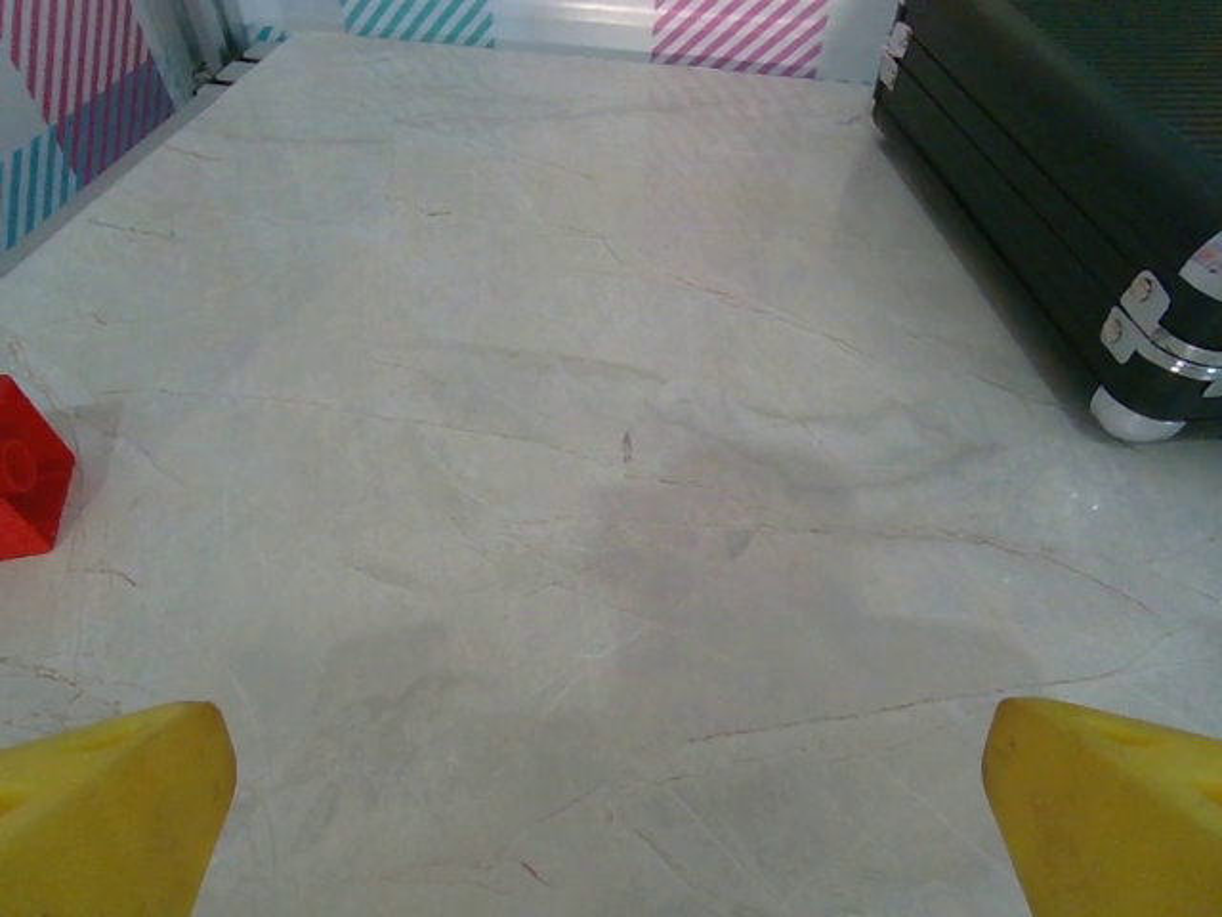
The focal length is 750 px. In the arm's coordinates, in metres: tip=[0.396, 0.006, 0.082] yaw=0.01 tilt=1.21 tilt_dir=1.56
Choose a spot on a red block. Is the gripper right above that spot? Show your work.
Red block: at (35, 459)
Going straight down, the gripper lands at: (590, 883)
Error right in the picture ~ -0.140 m
Error up in the picture ~ 0.091 m
Picture right, in the arm's axes = (cos(yaw), sin(yaw)) = (cos(0.01), sin(0.01)) = (1.000, 0.010)
Picture up, in the arm's axes = (-sin(yaw), cos(yaw)) = (-0.010, 1.000)
Move = error right * picture right + error up * picture up = -0.140 * (1.000, 0.010) + 0.091 * (-0.010, 1.000) = (-0.141, 0.090) m
Goal = tip + move = (0.396, 0.006) + (-0.141, 0.090) = (0.255, 0.096) m
Distance to move = sqrt((-0.141)**2 + 0.090**2) = 0.167 m
Lined up (within 0.02 m)? 0.167 >= 0.02, so no
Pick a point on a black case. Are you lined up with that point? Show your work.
Black case: at (1066, 115)
Going straight down, the gripper lands at: (590, 883)
Error right in the picture ~ 0.131 m
Error up in the picture ~ 0.175 m
Picture right, in the arm's axes = (cos(yaw), sin(yaw)) = (cos(0.01), sin(0.01)) = (1.000, 0.010)
Picture up, in the arm's axes = (-sin(yaw), cos(yaw)) = (-0.010, 1.000)
Move = error right * picture right + error up * picture up = 0.131 * (1.000, 0.010) + 0.175 * (-0.010, 1.000) = (0.129, 0.176) m
Goal = tip + move = (0.396, 0.006) + (0.129, 0.176) = (0.525, 0.182) m
Distance to move = sqrt(0.129**2 + 0.176**2) = 0.218 m
Lined up (within 0.02 m)? 0.218 >= 0.02, so no
